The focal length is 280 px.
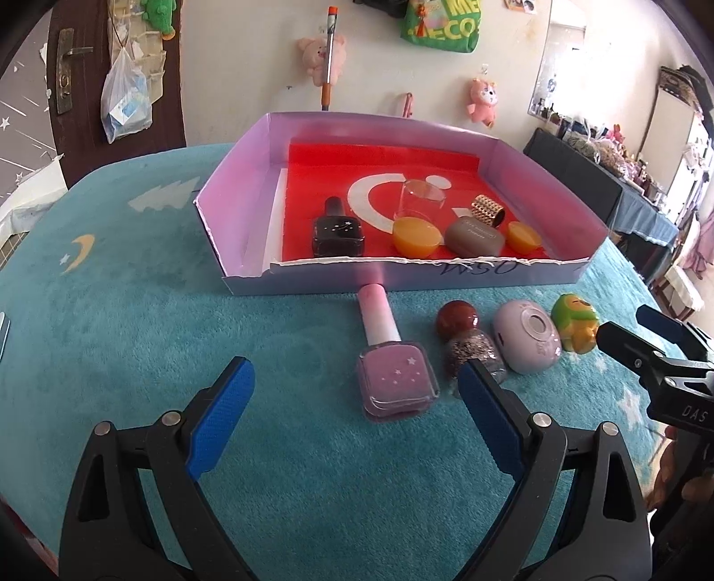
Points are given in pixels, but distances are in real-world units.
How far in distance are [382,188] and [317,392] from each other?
22.3cm

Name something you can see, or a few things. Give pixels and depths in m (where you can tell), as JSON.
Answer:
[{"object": "gold cap", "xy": [489, 209], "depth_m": 0.236}, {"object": "lilac box", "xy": [250, 187], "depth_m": 0.217}, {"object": "clear cup", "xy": [422, 200]}, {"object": "lilac oval case", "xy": [529, 342], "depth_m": 0.132}, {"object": "glitter bottle", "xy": [473, 353]}, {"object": "black polish bottle", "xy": [338, 229], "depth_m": 0.180}]

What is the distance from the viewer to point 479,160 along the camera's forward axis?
1.071 ft

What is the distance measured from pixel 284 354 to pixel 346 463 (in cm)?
6.5

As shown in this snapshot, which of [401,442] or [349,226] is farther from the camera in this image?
[349,226]

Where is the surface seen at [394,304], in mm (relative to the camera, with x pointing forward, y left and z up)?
(172, -25, -12)

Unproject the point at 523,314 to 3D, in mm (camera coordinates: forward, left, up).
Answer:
(145, -103, -18)

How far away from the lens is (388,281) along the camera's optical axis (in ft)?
0.534

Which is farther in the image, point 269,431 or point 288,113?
point 288,113

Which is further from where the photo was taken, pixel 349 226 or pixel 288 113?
pixel 288 113

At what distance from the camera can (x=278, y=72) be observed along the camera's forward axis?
88.8cm

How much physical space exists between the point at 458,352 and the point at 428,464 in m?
0.057

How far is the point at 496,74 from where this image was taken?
2.985ft

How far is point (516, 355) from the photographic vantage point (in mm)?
135

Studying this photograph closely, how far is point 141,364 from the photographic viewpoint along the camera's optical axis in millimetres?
119

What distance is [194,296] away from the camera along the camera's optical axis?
0.520 feet

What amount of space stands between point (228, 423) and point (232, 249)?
4.47 inches

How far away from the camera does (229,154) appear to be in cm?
15.6
